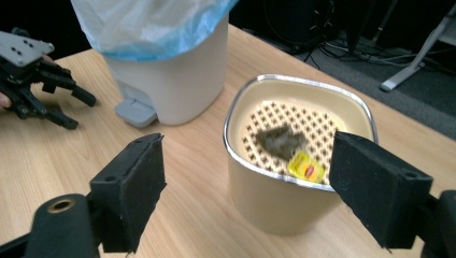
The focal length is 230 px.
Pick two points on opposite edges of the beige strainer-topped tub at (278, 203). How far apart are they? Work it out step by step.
Actual size: about 18.1 cm
Edges: (247, 217), (327, 84)
Apparent size = sqrt((327 - 247)^2 + (217 - 84)^2) = 155 px
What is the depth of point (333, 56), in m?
1.843
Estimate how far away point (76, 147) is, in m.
0.363
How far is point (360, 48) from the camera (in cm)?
192.6
